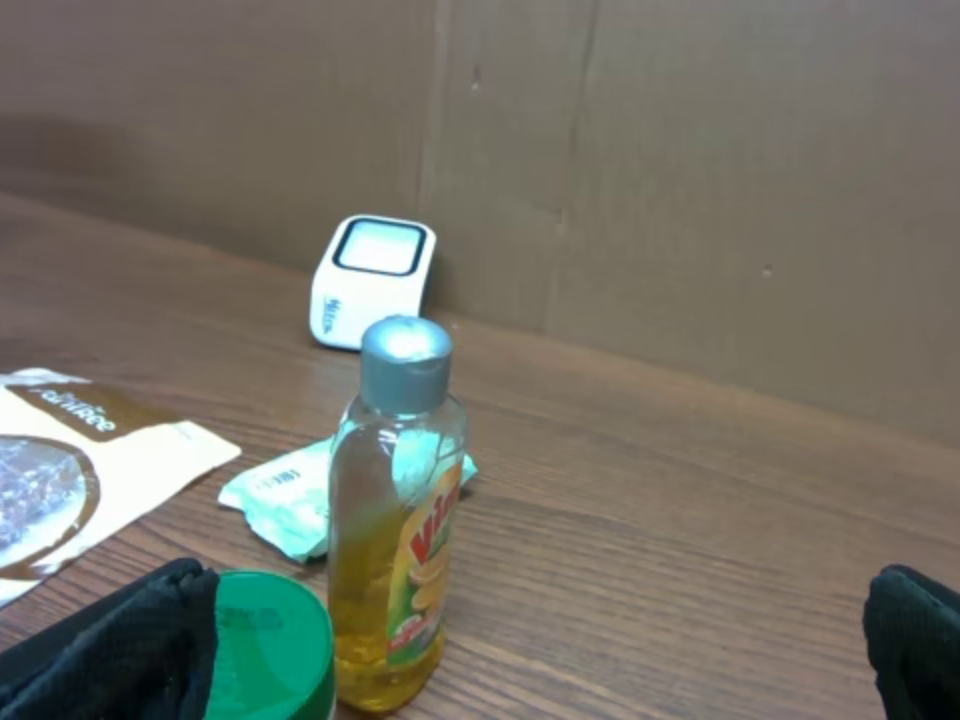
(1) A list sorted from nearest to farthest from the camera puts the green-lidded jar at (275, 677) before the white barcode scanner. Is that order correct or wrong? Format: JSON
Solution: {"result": "correct"}
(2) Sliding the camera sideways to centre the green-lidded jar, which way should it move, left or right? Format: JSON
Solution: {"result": "left"}
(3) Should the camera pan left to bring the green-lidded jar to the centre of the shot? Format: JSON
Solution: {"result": "yes"}
